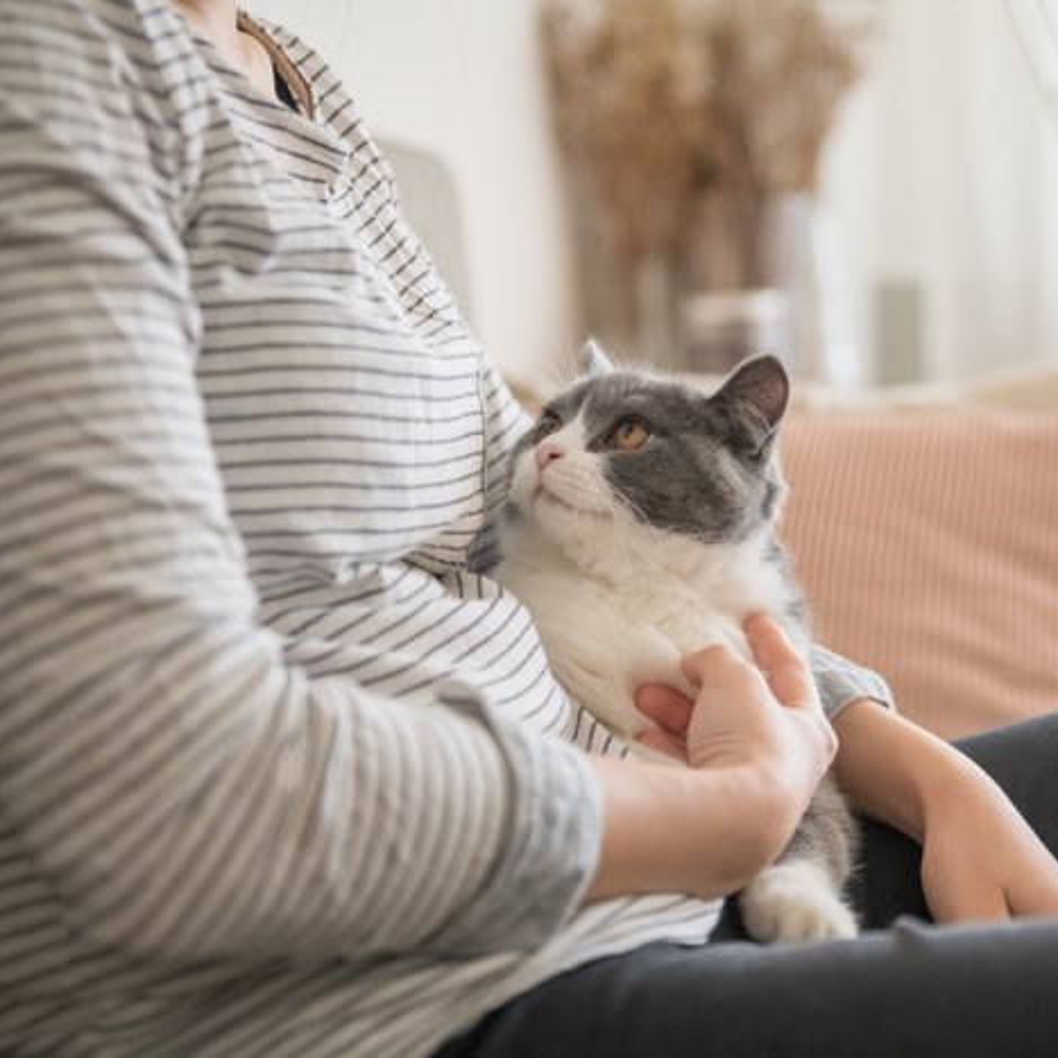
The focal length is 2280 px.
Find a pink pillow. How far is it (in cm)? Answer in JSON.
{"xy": [982, 553], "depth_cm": 150.5}
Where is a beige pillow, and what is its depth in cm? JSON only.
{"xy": [957, 393], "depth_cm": 169.8}
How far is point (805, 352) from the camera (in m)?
2.16
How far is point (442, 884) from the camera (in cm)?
89.6
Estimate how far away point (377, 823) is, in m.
0.89
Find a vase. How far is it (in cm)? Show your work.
Position in the image: (809, 288)
Edges: (787, 193), (834, 384)
Apparent span = √((834 − 787)² + (384 − 193)²) = 197 px
Actual span ≈ 18.5 cm
Distance from the camera = focal length × actual span / apparent span = 2280 × 18.5 / 197 = 214.1 cm
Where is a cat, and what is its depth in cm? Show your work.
Position in the image: (669, 574)
Edges: (587, 347), (805, 936)
Apparent span = √((805 − 587)² + (936 − 347)²) = 628 px
Actual span ≈ 33.2 cm
Distance from the camera = focal length × actual span / apparent span = 2280 × 33.2 / 628 = 120.5 cm
